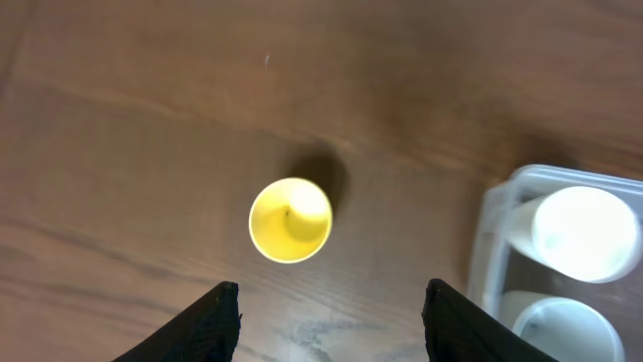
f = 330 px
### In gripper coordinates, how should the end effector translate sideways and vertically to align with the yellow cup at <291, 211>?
Left: 37 millimetres, down: 124 millimetres

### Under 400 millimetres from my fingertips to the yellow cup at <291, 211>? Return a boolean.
True

